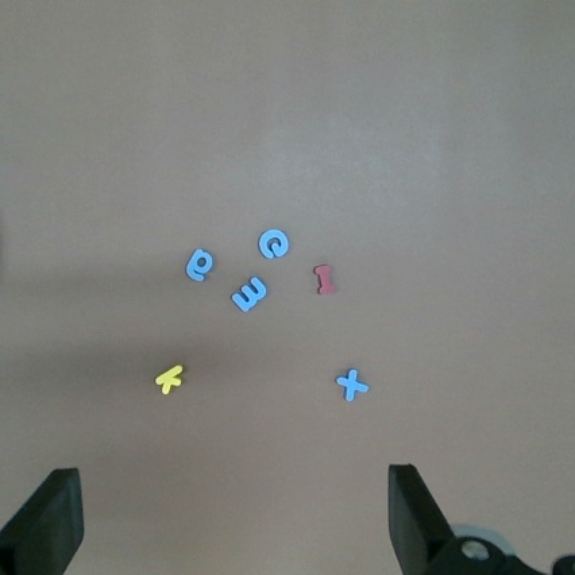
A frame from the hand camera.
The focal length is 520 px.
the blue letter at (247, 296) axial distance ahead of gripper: 42.3 cm
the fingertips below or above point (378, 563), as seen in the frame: above
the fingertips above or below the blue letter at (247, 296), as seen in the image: below
